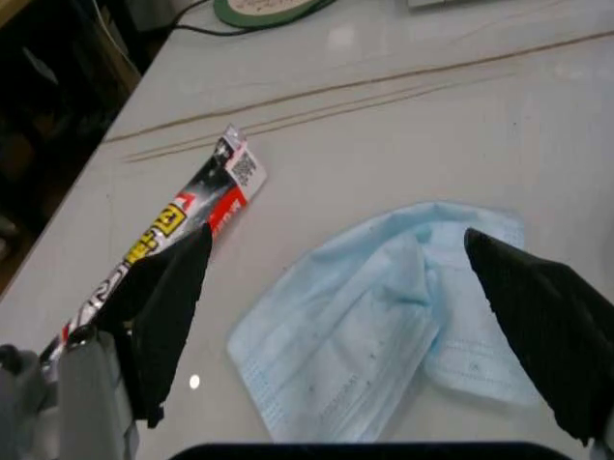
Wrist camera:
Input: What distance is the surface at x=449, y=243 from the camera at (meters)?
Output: 0.178 metres.
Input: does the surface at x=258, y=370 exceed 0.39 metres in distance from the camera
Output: No.
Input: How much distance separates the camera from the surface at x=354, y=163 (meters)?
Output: 0.224 metres.
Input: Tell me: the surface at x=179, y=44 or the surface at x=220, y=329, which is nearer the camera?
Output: The surface at x=220, y=329.
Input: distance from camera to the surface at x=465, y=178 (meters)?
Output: 0.196 metres.
